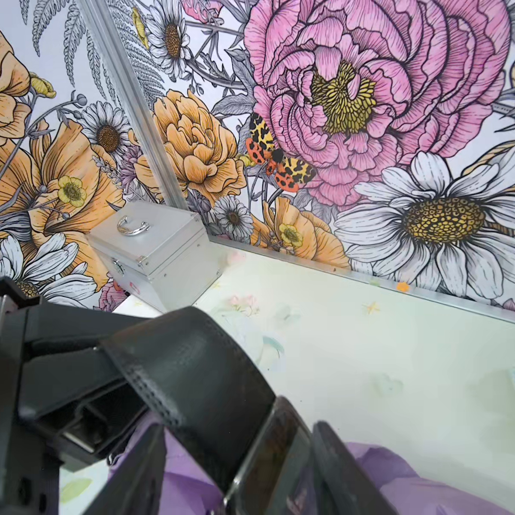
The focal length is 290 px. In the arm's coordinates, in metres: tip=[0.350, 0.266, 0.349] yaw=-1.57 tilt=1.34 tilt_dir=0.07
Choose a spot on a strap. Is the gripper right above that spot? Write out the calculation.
Strap: pixel (189, 371)
Where the gripper would land: (239, 433)
Gap right in the image ≈ -0.016 m
Gap up in the image ≈ 0.016 m
Image right, in the arm's axes = (cos(yaw), sin(yaw)) = (cos(-1.57), sin(-1.57)) = (0.001, -1.000)
Image up, in the arm's axes = (-sin(yaw), cos(yaw)) = (1.000, 0.001)
Move = gap right * image right + gap up * image up = -0.016 * (0.001, -1.000) + 0.016 * (1.000, 0.001) = (0.016, 0.016) m
New position = tip + move = (0.350, 0.266) + (0.016, 0.016) = (0.366, 0.282) m
Length of the move = sqrt(0.016^2 + 0.016^2) = 0.023 m
Lined up (within 0.02 m)? 0.023 >= 0.02, so no
